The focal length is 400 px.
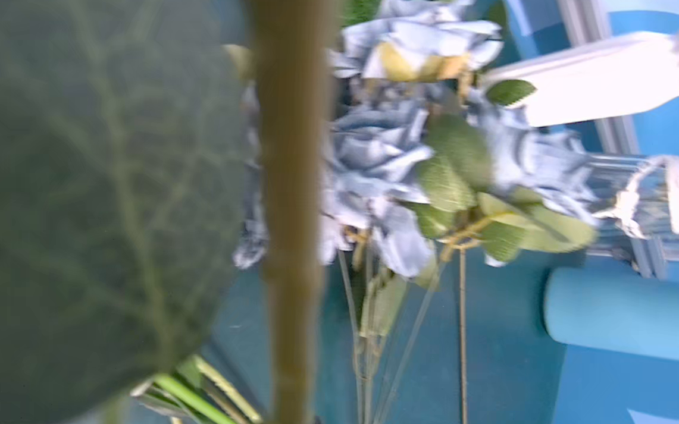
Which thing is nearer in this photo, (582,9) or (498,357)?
(582,9)

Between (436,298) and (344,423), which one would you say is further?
(436,298)

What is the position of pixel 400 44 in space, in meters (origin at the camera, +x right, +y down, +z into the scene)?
(0.030, -0.080, 0.207)

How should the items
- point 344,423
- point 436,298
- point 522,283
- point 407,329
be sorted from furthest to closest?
point 522,283 → point 436,298 → point 407,329 → point 344,423

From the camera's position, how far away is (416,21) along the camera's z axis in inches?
8.27

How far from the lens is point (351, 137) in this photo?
201mm

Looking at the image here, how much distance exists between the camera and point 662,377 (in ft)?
1.991

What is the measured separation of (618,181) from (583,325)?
22.5 cm

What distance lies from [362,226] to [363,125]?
50 mm

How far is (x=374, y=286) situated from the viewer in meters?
0.264

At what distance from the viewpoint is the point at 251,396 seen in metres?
0.238

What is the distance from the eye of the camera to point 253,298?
0.235 meters

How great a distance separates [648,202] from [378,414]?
0.280 meters

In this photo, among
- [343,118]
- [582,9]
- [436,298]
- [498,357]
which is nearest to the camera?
[343,118]

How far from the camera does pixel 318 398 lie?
276 mm

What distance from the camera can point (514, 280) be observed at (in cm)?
50.6

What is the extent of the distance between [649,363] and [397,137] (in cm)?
61.5

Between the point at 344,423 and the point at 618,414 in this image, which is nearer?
the point at 344,423

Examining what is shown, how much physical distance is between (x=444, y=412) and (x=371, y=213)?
275mm

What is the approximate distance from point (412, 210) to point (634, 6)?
412 millimetres

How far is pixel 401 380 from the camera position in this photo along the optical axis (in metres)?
0.349

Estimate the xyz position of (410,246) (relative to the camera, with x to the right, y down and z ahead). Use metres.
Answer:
(0.036, 0.017, 0.218)

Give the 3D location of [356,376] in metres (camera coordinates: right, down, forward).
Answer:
(0.010, 0.112, 0.302)
